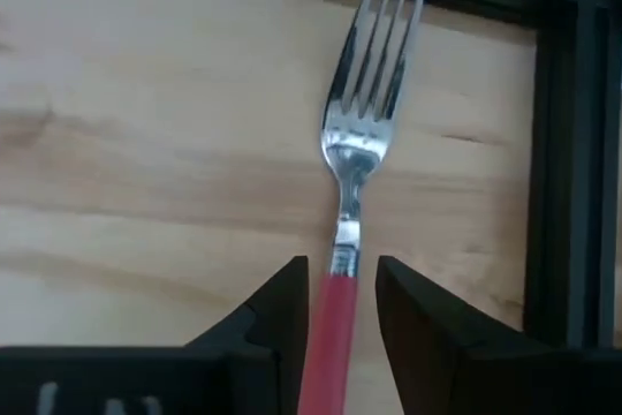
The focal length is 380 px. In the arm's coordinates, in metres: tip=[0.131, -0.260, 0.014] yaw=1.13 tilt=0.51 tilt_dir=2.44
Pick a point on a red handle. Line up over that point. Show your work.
Red handle: pixel (333, 334)
Going straight down, the gripper lands at: (328, 272)
Offset right in the image ≈ 0.002 m
Offset up in the image ≈ -0.020 m
Image right, in the arm's axes = (cos(yaw), sin(yaw)) = (cos(1.13), sin(1.13)) = (0.427, 0.904)
Image up, in the arm's axes = (-sin(yaw), cos(yaw)) = (-0.904, 0.427)
Move = offset right × image right + offset up × image up = 0.002 × (0.427, 0.904) + (-0.020) × (-0.904, 0.427) = (0.019, -0.007) m
Goal = tip + move = (0.131, -0.260) + (0.019, -0.007) = (0.150, -0.267) m
Distance to move = √(0.019² + (-0.007)²) = 0.02025 m
Lined up to begin with (within 0.02 m)? 0.02025 ≥ 0.02, so no
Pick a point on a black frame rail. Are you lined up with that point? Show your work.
Black frame rail: pixel (562, 173)
Going straight down, the gripper lands at: (328, 272)
Offset right in the image ≈ 0.087 m
Offset up in the image ≈ 0.036 m
Image right, in the arm's axes = (cos(yaw), sin(yaw)) = (cos(1.13), sin(1.13)) = (0.427, 0.904)
Image up, in the arm's axes = (-sin(yaw), cos(yaw)) = (-0.904, 0.427)
Move = offset right × image right + offset up × image up = 0.087 × (0.427, 0.904) + 0.036 × (-0.904, 0.427) = (0.005, 0.094) m
Goal = tip + move = (0.131, -0.260) + (0.005, 0.094) = (0.136, -0.166) m
Distance to move = √(0.005² + 0.094²) = 0.094 m
Lined up (within 0.02 m)? 0.094 ≥ 0.02, so no
